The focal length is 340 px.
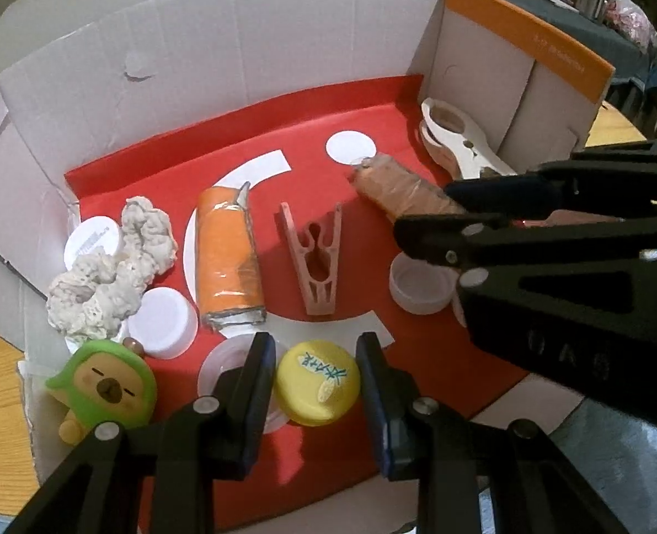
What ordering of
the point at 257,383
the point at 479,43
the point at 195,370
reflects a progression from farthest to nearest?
the point at 479,43 > the point at 195,370 > the point at 257,383

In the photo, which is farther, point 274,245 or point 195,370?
point 274,245

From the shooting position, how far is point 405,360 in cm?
13.1

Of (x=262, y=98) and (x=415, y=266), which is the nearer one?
(x=415, y=266)

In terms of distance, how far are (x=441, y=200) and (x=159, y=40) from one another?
0.159 m

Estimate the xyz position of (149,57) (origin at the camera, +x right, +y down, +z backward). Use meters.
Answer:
(-0.087, -0.103, -0.125)

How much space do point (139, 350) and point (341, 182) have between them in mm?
134

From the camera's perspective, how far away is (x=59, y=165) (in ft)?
0.452

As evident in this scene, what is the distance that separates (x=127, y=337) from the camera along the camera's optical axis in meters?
0.115

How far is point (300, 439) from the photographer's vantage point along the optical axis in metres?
0.114

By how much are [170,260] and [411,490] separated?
5.15 inches

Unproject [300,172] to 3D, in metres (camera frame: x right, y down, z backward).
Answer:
(-0.016, -0.054, -0.187)

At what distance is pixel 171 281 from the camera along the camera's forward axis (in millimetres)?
145

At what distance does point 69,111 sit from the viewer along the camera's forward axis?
12.0cm

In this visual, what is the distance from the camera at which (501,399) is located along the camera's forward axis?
11.9cm

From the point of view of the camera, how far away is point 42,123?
114 mm

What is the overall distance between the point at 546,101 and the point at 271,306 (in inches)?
6.93
